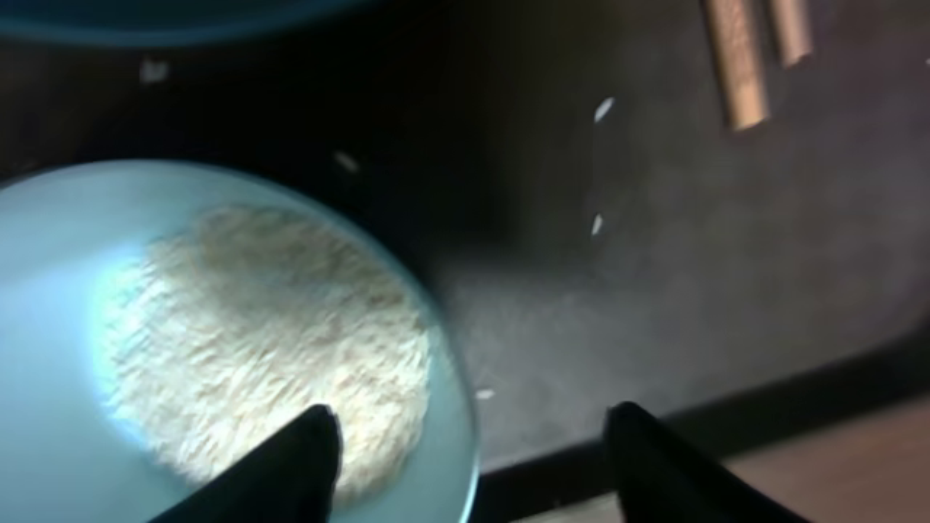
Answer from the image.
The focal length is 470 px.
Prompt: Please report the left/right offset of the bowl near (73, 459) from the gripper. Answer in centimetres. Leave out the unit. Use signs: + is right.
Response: -10.3

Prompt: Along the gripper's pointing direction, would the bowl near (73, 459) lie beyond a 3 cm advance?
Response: nope

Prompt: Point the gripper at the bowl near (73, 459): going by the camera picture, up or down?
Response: down

